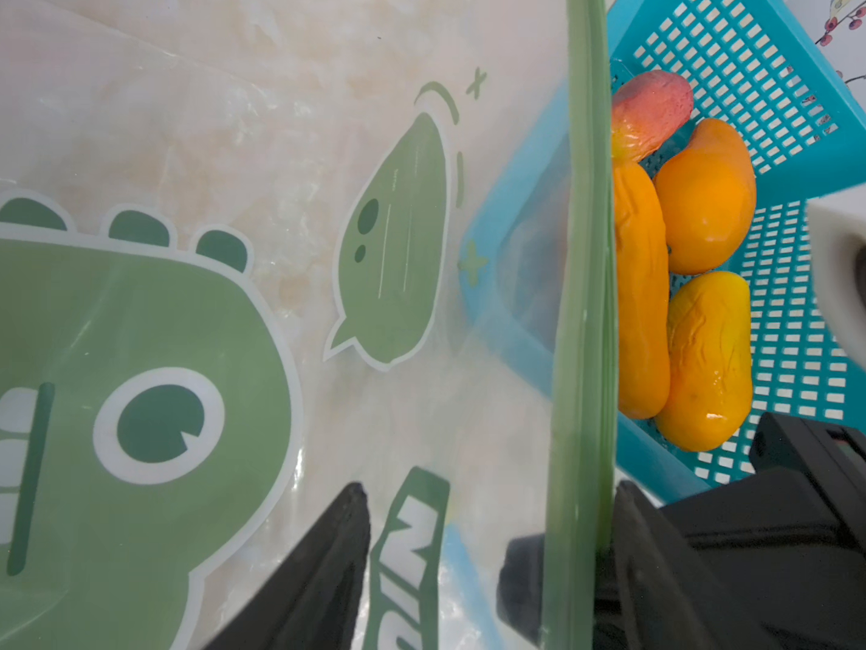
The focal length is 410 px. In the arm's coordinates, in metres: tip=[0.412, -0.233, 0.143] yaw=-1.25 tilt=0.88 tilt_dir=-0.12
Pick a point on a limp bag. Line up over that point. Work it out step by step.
Limp bag: pixel (104, 332)
Spot straight below the gripper: (493, 507)
Offset right in the picture ≈ -0.116 m
Offset up in the picture ≈ 0.051 m
Picture right, in the arm's axes = (cos(yaw), sin(yaw)) = (cos(-1.25), sin(-1.25)) = (0.315, -0.949)
Picture up, in the arm's axes = (-sin(yaw), cos(yaw)) = (0.949, 0.315)
Move = offset right × picture right + offset up × picture up = -0.116 × (0.315, -0.949) + 0.051 × (0.949, 0.315) = (0.012, 0.126) m
Target = tip + move = (0.412, -0.233) + (0.012, 0.126) = (0.424, -0.107) m
Length of the move = √(0.012² + 0.126²) = 0.127 m
Already lined up (within 0.02 m)? 0.127 ≥ 0.02, so no
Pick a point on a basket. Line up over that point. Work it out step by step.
Basket: pixel (736, 34)
Spot straight below the gripper: (493, 507)
Offset right in the picture ≈ 0.247 m
Offset up in the picture ≈ 0.290 m
Picture right, in the arm's axes = (cos(yaw), sin(yaw)) = (cos(-1.25), sin(-1.25)) = (0.315, -0.949)
Picture up, in the arm's axes = (-sin(yaw), cos(yaw)) = (0.949, 0.315)
Move = offset right × picture right + offset up × picture up = 0.247 × (0.315, -0.949) + 0.290 × (0.949, 0.315) = (0.353, -0.143) m
Target = tip + move = (0.412, -0.233) + (0.353, -0.143) = (0.765, -0.376) m
Length of the move = √(0.353² + (-0.143)²) = 0.381 m
Already lined up (within 0.02 m)? 0.381 ≥ 0.02, so no
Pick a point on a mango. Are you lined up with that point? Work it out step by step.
Mango: pixel (703, 192)
Spot straight below the gripper: (493, 507)
Offset right in the picture ≈ 0.202 m
Offset up in the picture ≈ 0.156 m
Picture right, in the arm's axes = (cos(yaw), sin(yaw)) = (cos(-1.25), sin(-1.25)) = (0.315, -0.949)
Picture up, in the arm's axes = (-sin(yaw), cos(yaw)) = (0.949, 0.315)
Move = offset right × picture right + offset up × picture up = 0.202 × (0.315, -0.949) + 0.156 × (0.949, 0.315) = (0.212, -0.143) m
Target = tip + move = (0.412, -0.233) + (0.212, -0.143) = (0.624, -0.376) m
Length of the move = √(0.212² + (-0.143)²) = 0.256 m
Lined up (within 0.02 m)? 0.256 ≥ 0.02, so no
